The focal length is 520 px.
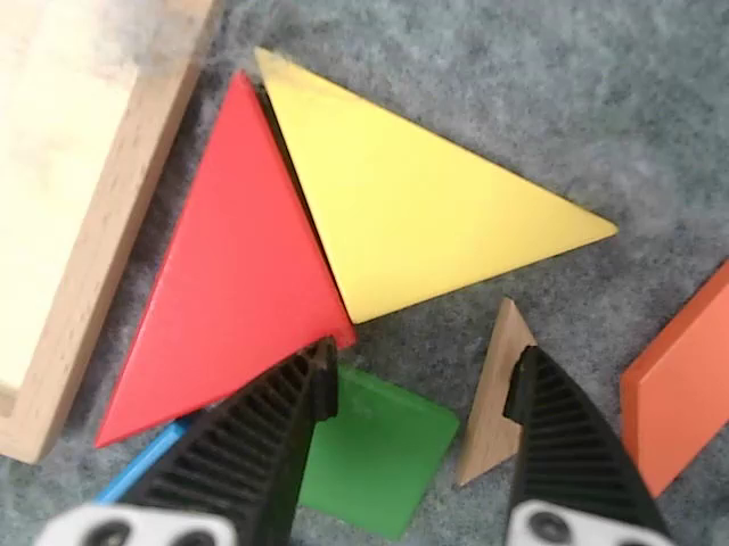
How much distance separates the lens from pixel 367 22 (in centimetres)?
12.7

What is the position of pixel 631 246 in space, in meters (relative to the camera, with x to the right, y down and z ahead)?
(0.070, -0.005, 0.133)

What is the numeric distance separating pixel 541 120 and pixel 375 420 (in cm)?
8.6

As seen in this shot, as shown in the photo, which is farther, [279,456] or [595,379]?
[595,379]

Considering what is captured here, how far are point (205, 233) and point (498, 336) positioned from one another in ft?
0.249

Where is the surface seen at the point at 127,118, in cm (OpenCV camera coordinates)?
(-5.2, -3.3, 11.7)

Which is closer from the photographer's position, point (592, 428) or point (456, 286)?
point (592, 428)

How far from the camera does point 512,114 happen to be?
0.131m

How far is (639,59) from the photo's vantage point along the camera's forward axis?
130 millimetres

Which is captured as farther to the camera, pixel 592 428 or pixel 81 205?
pixel 81 205

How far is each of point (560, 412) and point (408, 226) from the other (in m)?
0.053

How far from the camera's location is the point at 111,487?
126mm

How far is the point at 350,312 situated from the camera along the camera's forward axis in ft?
0.412

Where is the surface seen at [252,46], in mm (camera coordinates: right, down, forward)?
(-25, -53, 124)

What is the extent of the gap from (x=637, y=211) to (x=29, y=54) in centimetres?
14.8

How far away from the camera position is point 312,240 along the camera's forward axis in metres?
0.123

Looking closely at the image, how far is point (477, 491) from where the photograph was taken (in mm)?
140

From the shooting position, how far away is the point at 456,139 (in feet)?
0.430

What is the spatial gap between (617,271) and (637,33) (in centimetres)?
6.0

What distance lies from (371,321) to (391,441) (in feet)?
0.099

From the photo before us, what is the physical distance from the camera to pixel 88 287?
0.120 meters
